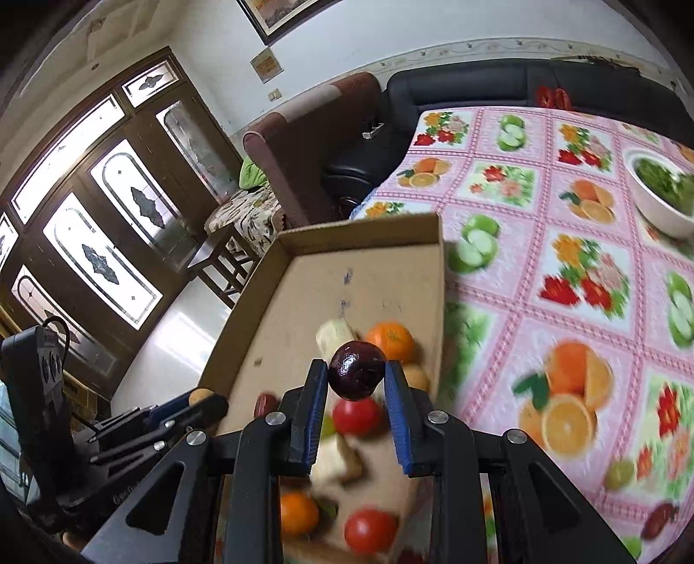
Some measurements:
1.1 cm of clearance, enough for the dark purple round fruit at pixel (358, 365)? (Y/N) N
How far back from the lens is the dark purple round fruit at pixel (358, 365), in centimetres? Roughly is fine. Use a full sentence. Measured from the camera, the dark purple round fruit at pixel (358, 365) is 12 cm away.
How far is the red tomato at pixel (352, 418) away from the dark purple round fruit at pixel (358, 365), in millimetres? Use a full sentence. Going straight from the red tomato at pixel (352, 418) to the dark purple round fruit at pixel (358, 365) covers 66 mm.
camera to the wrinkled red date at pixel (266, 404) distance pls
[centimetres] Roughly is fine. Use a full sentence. The distance between the lens and the wrinkled red date at pixel (266, 404) is 20 cm.
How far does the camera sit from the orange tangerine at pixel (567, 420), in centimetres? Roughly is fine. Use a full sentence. The z-distance from the camera to the orange tangerine at pixel (567, 420) is 12 cm.
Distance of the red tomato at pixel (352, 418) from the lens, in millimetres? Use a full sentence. From the viewpoint of this photo, the red tomato at pixel (352, 418) is 162 mm away.
